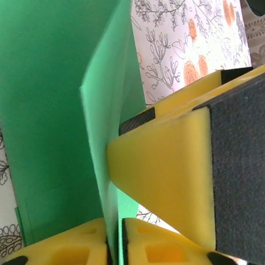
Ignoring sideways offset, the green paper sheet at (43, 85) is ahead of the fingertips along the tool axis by 2.4 cm.
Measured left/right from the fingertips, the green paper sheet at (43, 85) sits 2.9 cm left.
